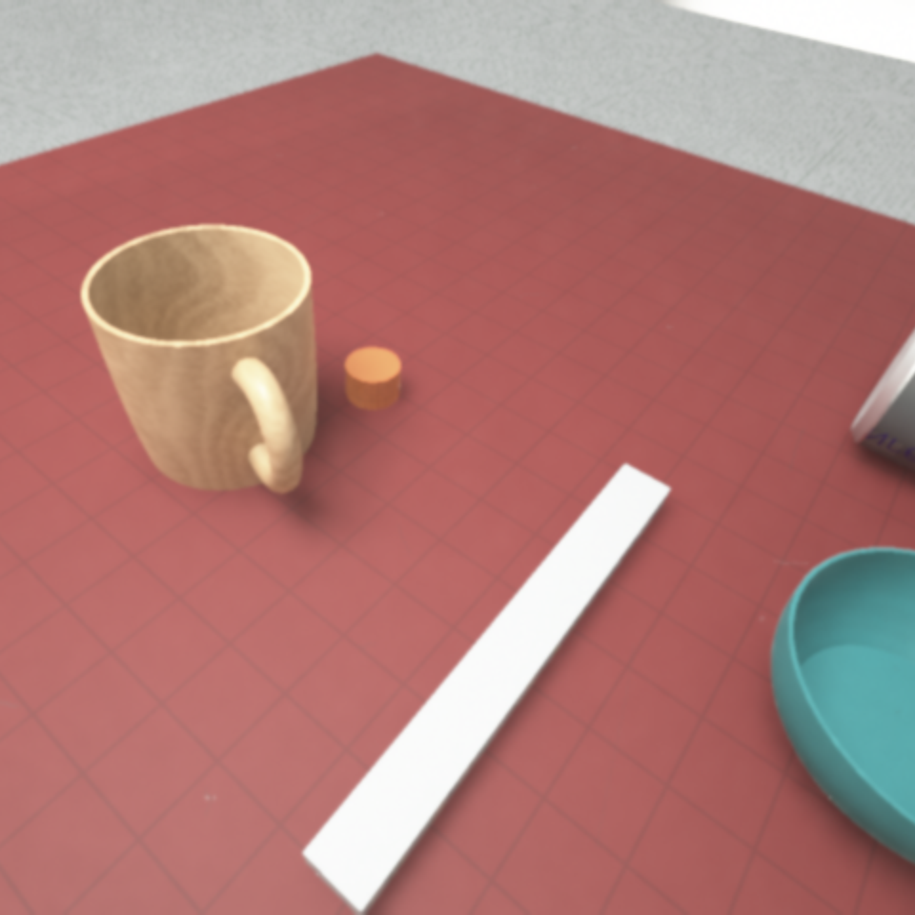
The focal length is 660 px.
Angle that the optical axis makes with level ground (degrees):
46
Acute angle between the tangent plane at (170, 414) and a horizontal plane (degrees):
88
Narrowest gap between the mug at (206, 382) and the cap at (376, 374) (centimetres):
1.5
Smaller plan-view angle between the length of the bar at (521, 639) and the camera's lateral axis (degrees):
53
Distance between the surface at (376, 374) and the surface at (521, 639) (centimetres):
12.3
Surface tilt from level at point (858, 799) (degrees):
83
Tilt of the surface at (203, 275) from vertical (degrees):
1
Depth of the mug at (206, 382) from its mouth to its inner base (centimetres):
6.4
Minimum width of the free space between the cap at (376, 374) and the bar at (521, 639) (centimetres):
9.3
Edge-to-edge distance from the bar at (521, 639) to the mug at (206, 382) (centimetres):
7.4
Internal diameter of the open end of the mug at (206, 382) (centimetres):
6.7
